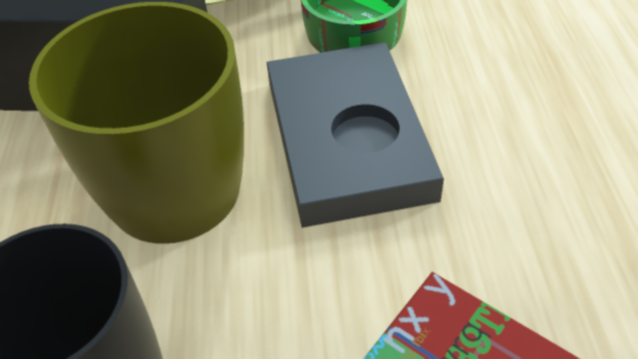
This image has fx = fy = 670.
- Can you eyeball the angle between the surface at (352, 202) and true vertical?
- 0 degrees.
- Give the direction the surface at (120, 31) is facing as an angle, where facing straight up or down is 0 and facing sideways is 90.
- 89 degrees.
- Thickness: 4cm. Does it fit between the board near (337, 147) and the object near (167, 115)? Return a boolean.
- False
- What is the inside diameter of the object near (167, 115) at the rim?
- 8cm.
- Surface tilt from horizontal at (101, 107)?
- 84 degrees.
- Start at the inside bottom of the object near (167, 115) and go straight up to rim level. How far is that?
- 7cm.
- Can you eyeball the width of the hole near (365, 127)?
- 3cm.
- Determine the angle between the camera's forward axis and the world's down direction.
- 41 degrees.
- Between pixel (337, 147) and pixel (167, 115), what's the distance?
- 9cm.
